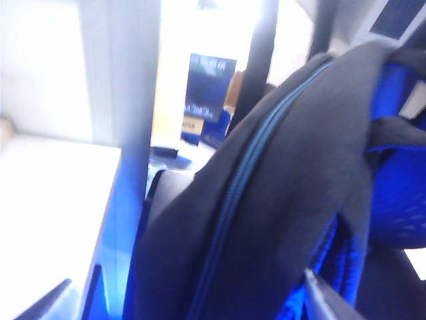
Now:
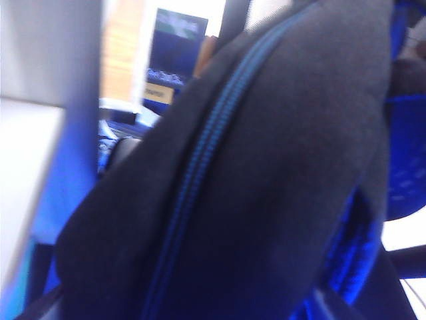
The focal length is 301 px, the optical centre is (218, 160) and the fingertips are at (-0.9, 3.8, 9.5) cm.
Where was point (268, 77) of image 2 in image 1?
[279, 139]
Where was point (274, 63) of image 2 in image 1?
[284, 128]
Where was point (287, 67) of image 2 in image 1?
[292, 131]
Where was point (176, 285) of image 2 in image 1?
[219, 281]
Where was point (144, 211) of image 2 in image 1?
[196, 230]
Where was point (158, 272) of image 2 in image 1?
[206, 271]
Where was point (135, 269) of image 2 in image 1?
[191, 268]
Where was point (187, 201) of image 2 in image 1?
[225, 224]
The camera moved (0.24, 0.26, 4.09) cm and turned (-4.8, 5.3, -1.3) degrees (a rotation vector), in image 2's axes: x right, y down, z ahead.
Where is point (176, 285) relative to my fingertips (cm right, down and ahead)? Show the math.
Same point in image 1: (219, 281)
Lens distortion: small
Without the rotation = (219, 281) rotated by (4.8, -5.3, 1.3) degrees = (189, 253)
Parallax in y = 253 - 285 = -32 px
Pixels from centre = 253 - 160 = 93 px
Depth = (focal length * move down - pixels from centre * move ahead) / parallax = (301 * 0.26 - 93 * 4.09) / (-32) = (78.26 - 380.37) / (-32) = -302.11 / (-32) = 9.4 cm
Right of the camera = (x - centre x) * depth / focal length = (176 - 218) * 9.4 / 301 = -1.3 cm
Down from the camera = (y - centre y) * depth / focal length = (285 - 160) * 9.4 / 301 = 3.9 cm
Offset = (right, down, depth) - fingertips = (-1.3, 3.9, 9.4) - (-0.9, 3.8, 9.5) = (-0.4, 0.1, -0.1) cm
Would the fingertips close on that exact spot? yes
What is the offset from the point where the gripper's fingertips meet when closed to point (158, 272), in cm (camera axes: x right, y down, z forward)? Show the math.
Same point in image 1: (206, 271)
Lens distortion: small
Without the rotation = (206, 271) rotated by (4.8, -5.3, 1.3) degrees = (176, 243)
Parallax in y = 243 - 272 = -29 px
Pixels from centre = 243 - 160 = 83 px
Depth = (focal length * move down - pixels from centre * move ahead) / parallax = (301 * 0.26 - 83 * 4.09) / (-29) = (78.26 - 339.47) / (-29) = -261.21 / (-29) = 9.0 cm
Right of the camera = (x - centre x) * depth / focal length = (158 - 218) * 9.0 / 301 = -1.8 cm
Down from the camera = (y - centre y) * depth / focal length = (272 - 160) * 9.0 / 301 = 3.3 cm
Offset = (right, down, depth) - fingertips = (-1.8, 3.3, 9.0) - (-0.9, 3.8, 9.5) = (-0.9, -0.5, -0.5) cm
Would the fingertips close on that exact spot? yes
